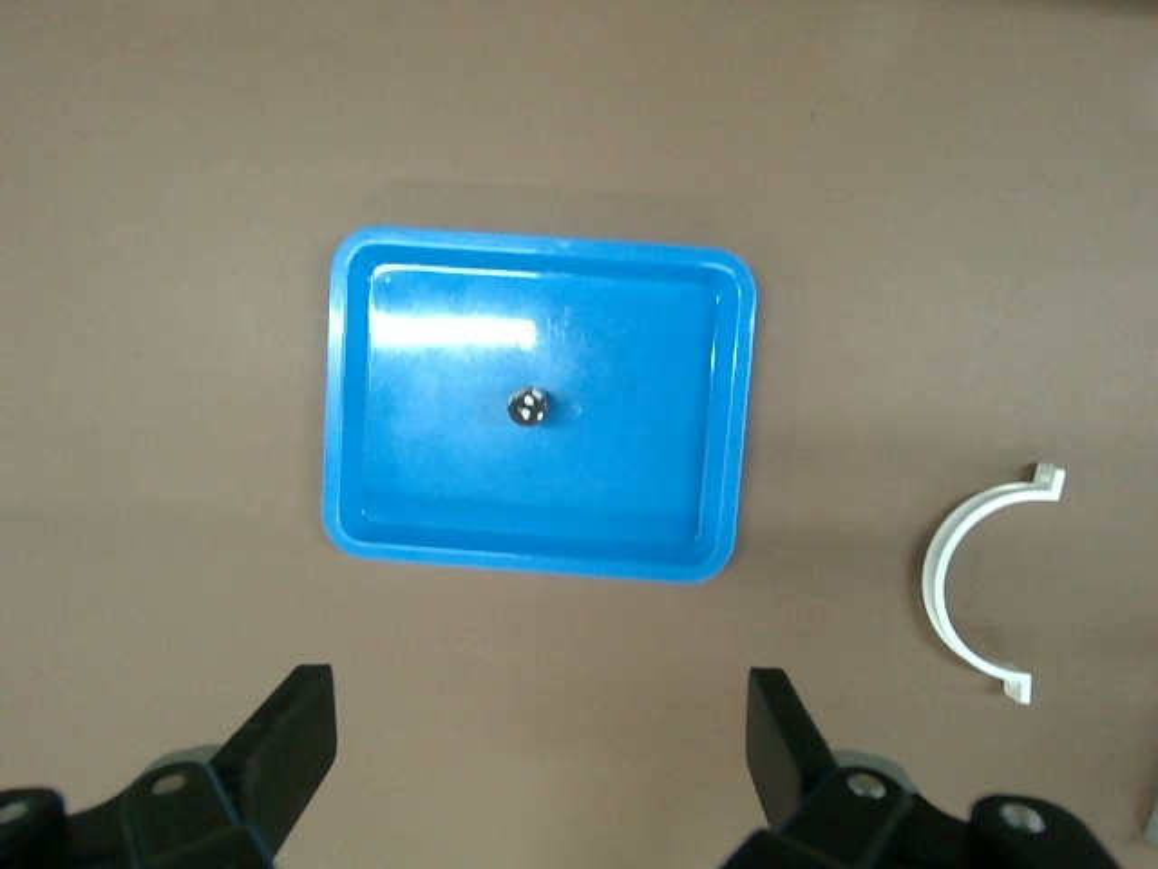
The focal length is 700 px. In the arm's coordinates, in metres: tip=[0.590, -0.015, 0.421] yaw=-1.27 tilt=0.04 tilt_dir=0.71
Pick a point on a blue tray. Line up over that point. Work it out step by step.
Blue tray: pixel (601, 471)
Going straight down, the gripper lands at: (580, 489)
Gap right in the image ≈ 0.018 m
Gap up in the image ≈ 0.014 m
Image right, in the arm's axes = (cos(yaw), sin(yaw)) = (cos(-1.27), sin(-1.27)) = (0.296, -0.955)
Image up, in the arm's axes = (-sin(yaw), cos(yaw)) = (0.955, 0.296)
Move = gap right × image right + gap up × image up = 0.018 × (0.296, -0.955) + 0.014 × (0.955, 0.296) = (0.019, -0.013) m
Target = tip + move = (0.590, -0.015) + (0.019, -0.013) = (0.609, -0.028) m
Length of the move = √(0.019² + (-0.013)²) = 0.023 m
Lined up already (within 0.02 m)? 0.023 ≥ 0.02, so no
